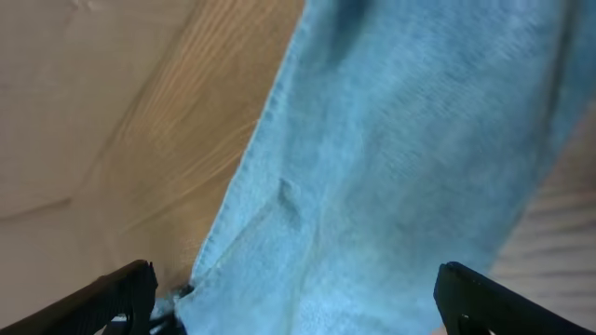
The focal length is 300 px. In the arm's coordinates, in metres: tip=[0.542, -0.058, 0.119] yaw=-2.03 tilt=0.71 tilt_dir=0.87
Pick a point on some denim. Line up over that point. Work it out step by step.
Denim: at (391, 167)
Going straight down, the gripper lands at: (424, 182)
Error right in the image ≈ -0.021 m
Error up in the image ≈ 0.005 m
Image right, in the arm's axes = (cos(yaw), sin(yaw)) = (cos(-2.03), sin(-2.03)) = (-0.443, -0.896)
Image up, in the arm's axes = (-sin(yaw), cos(yaw)) = (0.896, -0.443)
Move = error right × image right + error up × image up = -0.021 × (-0.443, -0.896) + 0.005 × (0.896, -0.443) = (0.014, 0.017) m
Target = tip + move = (0.542, -0.058) + (0.014, 0.017) = (0.556, -0.041) m
Length of the move = √(0.014² + 0.017²) = 0.022 m
Lined up to begin with (within 0.02 m)? 0.022 ≥ 0.02, so no
